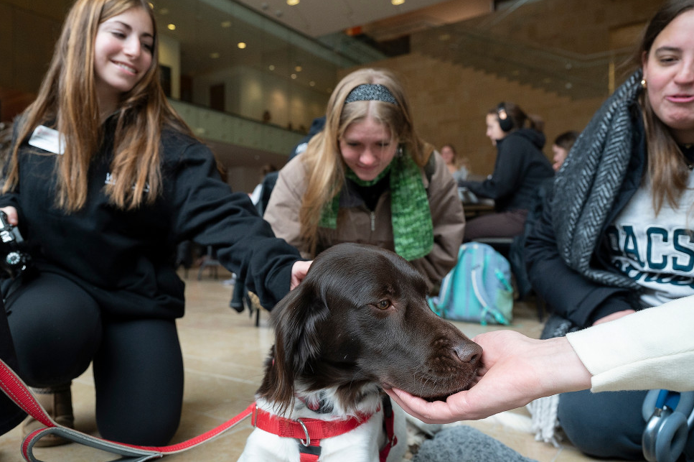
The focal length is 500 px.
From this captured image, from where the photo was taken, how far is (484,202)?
5.25m

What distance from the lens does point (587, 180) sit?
5.89ft

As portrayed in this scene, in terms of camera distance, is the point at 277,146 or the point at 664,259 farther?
the point at 277,146

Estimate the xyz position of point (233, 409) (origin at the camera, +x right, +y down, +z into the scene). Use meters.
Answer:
(-0.50, 0.78, 2.19)

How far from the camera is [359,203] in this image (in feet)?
7.42

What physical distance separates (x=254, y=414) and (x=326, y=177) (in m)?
1.02

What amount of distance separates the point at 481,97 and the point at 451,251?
12254 mm

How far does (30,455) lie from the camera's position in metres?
1.23

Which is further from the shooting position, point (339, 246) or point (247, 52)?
point (247, 52)

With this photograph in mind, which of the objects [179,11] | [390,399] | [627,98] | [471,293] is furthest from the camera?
[179,11]

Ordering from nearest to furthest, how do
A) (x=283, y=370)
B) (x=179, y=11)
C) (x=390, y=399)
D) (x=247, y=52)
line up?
(x=283, y=370)
(x=390, y=399)
(x=179, y=11)
(x=247, y=52)

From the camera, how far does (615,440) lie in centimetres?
163

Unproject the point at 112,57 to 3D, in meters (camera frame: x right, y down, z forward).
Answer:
(-0.86, -0.63, 1.81)

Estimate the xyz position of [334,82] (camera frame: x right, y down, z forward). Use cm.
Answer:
(-38, -437, 1466)

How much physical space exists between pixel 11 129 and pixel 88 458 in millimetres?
1316

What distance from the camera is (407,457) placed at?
1739 millimetres

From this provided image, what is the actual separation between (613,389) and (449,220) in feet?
5.24

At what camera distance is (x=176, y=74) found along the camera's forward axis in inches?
440

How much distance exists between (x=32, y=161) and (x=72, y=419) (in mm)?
979

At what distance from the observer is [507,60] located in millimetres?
13320

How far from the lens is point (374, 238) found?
2.36 metres

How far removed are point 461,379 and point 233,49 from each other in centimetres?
1308

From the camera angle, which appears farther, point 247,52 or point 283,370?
point 247,52
